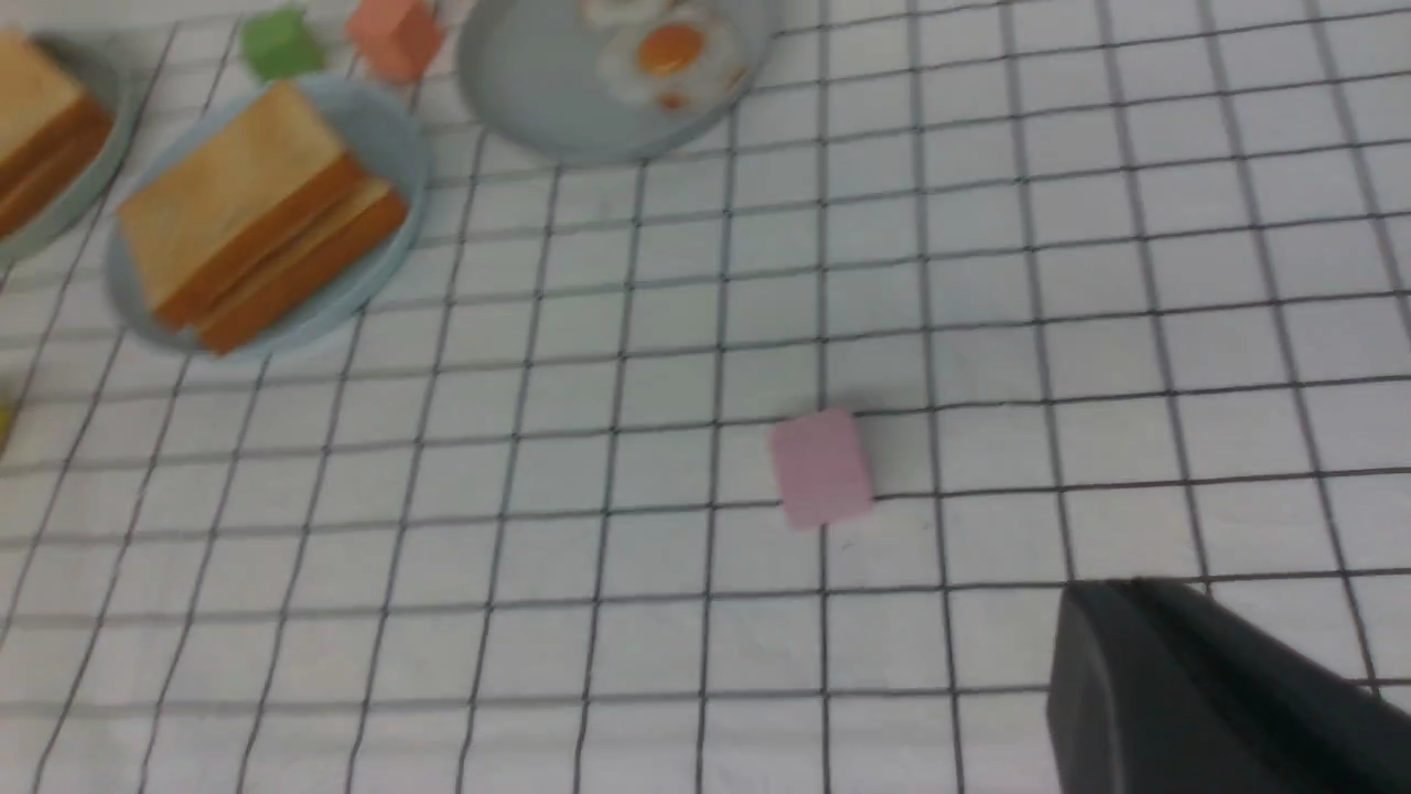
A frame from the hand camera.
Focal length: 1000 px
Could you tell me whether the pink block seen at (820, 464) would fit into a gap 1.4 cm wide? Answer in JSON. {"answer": false}
